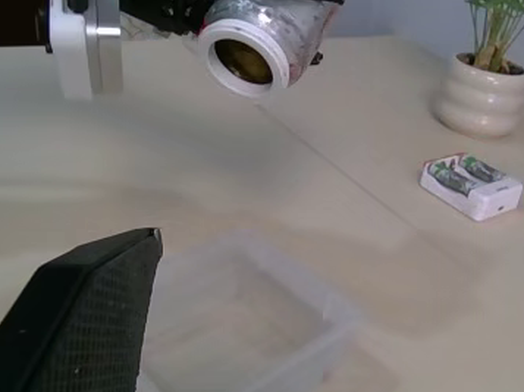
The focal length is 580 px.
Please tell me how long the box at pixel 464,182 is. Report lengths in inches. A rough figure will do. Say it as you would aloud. three inches
